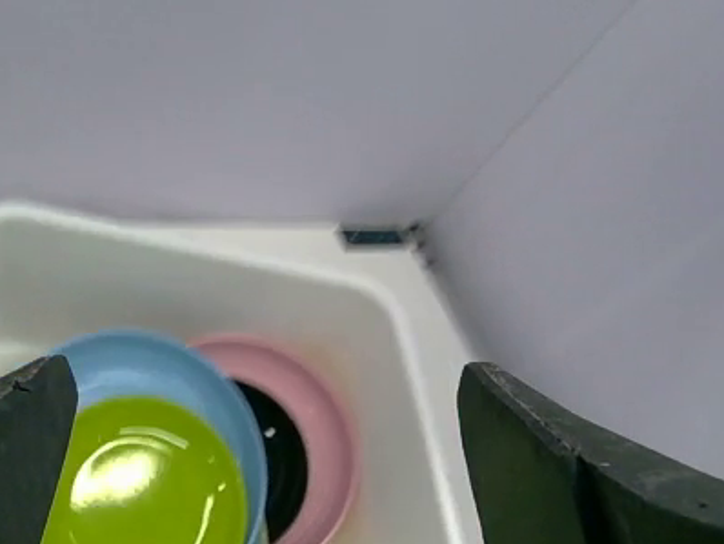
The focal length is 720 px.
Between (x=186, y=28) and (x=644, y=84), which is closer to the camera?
(x=186, y=28)

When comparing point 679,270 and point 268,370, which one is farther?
point 679,270

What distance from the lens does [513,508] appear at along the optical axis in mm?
115

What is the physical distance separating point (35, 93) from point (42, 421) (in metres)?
0.502

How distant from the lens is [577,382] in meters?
0.856

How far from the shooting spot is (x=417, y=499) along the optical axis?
1.691ft

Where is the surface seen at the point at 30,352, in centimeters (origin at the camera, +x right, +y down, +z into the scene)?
(-27.2, 6.5, 55.9)

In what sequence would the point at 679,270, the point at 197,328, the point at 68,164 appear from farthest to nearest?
the point at 679,270 > the point at 68,164 > the point at 197,328

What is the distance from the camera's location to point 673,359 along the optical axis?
77.5cm

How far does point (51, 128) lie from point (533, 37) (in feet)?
1.620

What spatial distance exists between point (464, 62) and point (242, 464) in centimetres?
47.5

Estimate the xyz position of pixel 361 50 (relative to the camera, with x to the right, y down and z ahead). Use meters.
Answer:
(-0.002, -0.208, 0.679)

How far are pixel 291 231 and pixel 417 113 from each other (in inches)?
7.81

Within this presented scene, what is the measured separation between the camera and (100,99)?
0.589 metres

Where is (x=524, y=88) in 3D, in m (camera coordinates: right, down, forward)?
(0.184, -0.210, 0.847)

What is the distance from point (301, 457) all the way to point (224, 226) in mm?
327

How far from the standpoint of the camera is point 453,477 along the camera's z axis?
0.751 m

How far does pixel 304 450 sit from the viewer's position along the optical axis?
58.2 cm

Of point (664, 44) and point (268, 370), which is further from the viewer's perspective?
point (664, 44)

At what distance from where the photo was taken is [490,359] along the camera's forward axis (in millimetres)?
945

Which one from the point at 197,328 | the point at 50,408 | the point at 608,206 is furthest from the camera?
the point at 608,206

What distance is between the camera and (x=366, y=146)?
812 millimetres

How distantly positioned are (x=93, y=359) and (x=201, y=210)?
31.8cm
